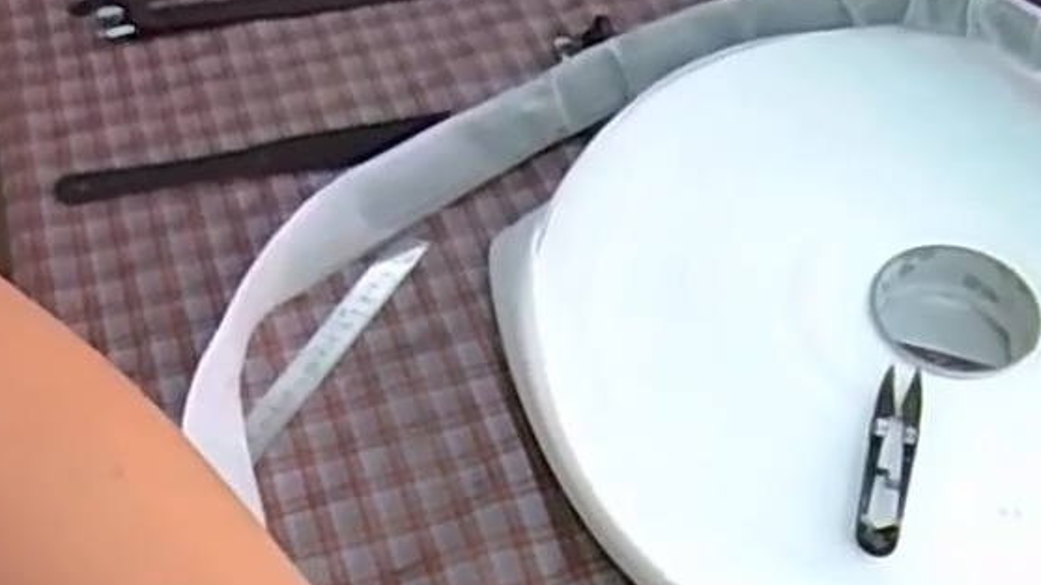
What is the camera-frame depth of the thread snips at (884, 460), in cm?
53.7
